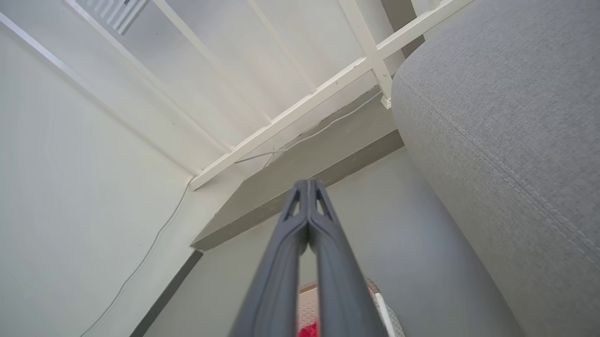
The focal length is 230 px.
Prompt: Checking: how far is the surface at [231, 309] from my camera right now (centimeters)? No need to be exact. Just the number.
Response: 69

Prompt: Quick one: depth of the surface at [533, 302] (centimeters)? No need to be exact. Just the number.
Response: 18

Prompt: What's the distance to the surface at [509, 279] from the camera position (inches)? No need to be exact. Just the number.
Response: 8

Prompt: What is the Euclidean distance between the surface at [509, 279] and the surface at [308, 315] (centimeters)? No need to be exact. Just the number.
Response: 34

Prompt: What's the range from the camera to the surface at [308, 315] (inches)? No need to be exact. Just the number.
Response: 17

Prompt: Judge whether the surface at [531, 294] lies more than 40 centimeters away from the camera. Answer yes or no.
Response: No

